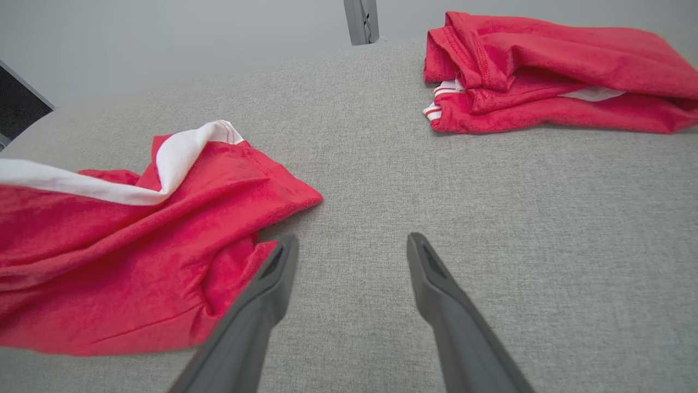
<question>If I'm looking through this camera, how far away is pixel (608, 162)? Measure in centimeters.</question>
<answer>Pixel (608, 162) sits about 18.4 cm away.</answer>
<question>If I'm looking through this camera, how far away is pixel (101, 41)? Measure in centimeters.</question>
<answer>Pixel (101, 41) sits about 64.3 cm away.</answer>
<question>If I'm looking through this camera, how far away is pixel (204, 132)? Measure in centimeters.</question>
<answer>Pixel (204, 132) sits about 21.4 cm away.</answer>
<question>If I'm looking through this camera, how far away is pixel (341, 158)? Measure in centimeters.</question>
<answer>Pixel (341, 158) sits about 22.8 cm away.</answer>
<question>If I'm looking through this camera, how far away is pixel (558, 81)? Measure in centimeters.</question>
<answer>Pixel (558, 81) sits about 20.6 cm away.</answer>
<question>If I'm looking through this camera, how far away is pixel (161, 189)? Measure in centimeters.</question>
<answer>Pixel (161, 189) sits about 16.7 cm away.</answer>
